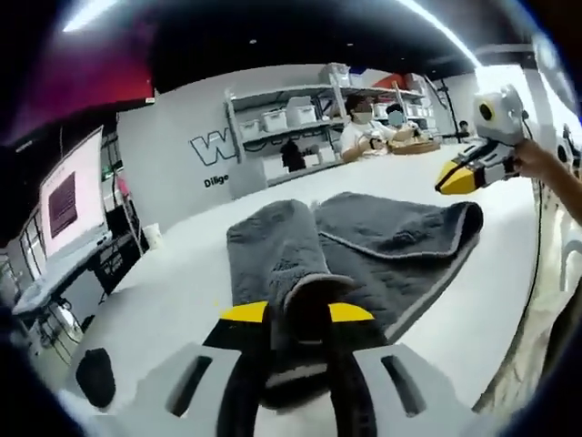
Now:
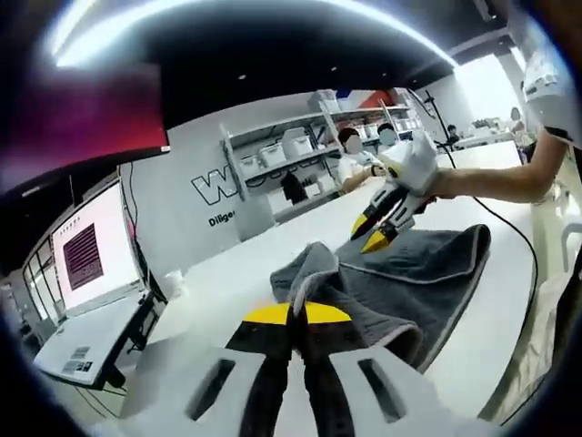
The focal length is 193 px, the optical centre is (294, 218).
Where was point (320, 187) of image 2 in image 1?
[320, 158]
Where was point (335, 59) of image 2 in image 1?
[351, 35]
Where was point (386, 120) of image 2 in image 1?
[396, 102]
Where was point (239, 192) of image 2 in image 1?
[237, 155]
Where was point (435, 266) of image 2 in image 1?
[405, 239]
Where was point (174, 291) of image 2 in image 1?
[151, 243]
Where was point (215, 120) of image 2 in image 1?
[220, 83]
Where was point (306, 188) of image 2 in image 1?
[305, 158]
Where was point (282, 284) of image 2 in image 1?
[237, 238]
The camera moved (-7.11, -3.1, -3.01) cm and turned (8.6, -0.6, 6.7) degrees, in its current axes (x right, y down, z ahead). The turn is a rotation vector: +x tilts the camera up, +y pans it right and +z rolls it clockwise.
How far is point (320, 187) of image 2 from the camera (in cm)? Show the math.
In image 1: (320, 158)
Lens distortion: small
Without the rotation = (320, 158) rotated by (-8.6, 0.6, -6.7) degrees = (316, 186)
Shift in x = 316 - 320 = -4 px, too small to triangulate
Depth by eye: about 294.7 cm
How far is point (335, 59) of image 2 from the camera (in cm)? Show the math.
In image 1: (351, 35)
Lens distortion: too large to triangulate
Depth by eye: about 238.5 cm
